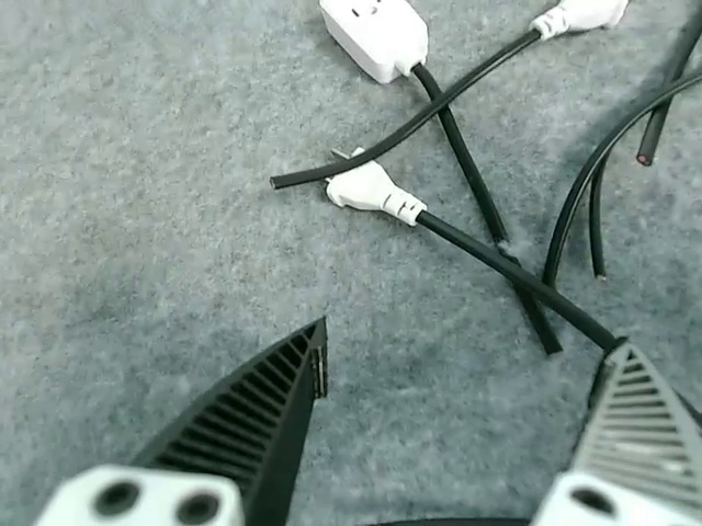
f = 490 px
1. Camera-to-pixel [144, 402] range?
A. 0.349 meters B. 0.194 meters
B.
2. how far away is the loose plug at [373, 192] from pixel [547, 38]
A. 0.104 meters B. 0.073 meters
A.
3. what depth is pixel [7, 384] at
A. 0.073 meters B. 0.124 meters C. 0.211 meters
C.
4. Pixel [472, 301] or pixel [657, 389]: which one is nearer the camera?
A. pixel [657, 389] B. pixel [472, 301]
A.
5. depth from camera for the loose plug at [373, 192]
A. 0.278 meters B. 0.192 meters C. 0.132 meters
B.
6. Please report the distance between the lens and pixel [607, 183].
A. 0.089 meters B. 0.184 meters C. 0.378 meters D. 0.779 meters
B.
